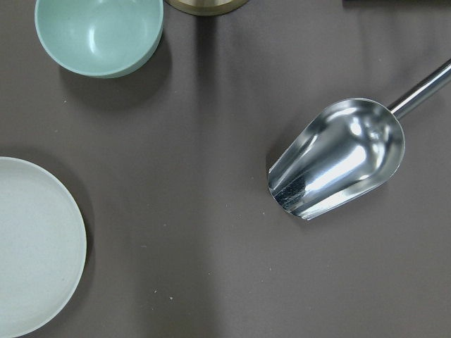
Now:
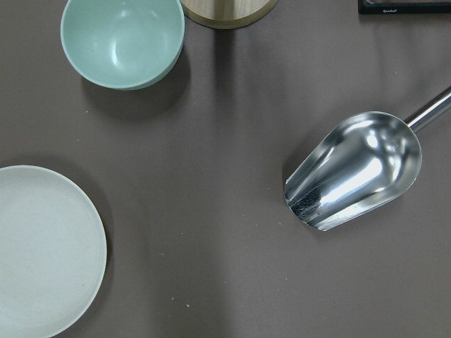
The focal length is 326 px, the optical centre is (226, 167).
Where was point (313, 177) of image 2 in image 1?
[296, 166]
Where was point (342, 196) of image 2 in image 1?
[325, 185]
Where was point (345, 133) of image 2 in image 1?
[329, 120]
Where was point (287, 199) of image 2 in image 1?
[271, 188]
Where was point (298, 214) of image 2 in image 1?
[282, 204]
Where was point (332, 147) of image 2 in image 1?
[316, 135]
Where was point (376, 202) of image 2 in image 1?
[360, 190]
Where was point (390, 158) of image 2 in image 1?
[374, 145]
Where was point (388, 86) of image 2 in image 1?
[372, 73]
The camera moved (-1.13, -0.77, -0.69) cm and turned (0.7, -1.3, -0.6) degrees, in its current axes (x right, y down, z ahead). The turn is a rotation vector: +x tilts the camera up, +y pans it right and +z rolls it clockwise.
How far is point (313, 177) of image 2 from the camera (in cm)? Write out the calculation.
Same point in image 1: (296, 166)
Lens distortion: small
Corrected for the turn = (296, 166) rotated by (-0.7, 1.3, 0.6) degrees = (304, 171)
Parallax in x = 304 - 313 = -9 px, too small to triangulate
Depth ≈ 36.0 cm
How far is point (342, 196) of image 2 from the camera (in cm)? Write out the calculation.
Same point in image 1: (325, 185)
Lens distortion: small
Corrected for the turn = (325, 185) rotated by (-0.7, 1.3, 0.6) degrees = (333, 190)
Parallax in x = 333 - 342 = -9 px, too small to triangulate
Depth ≈ 35.7 cm
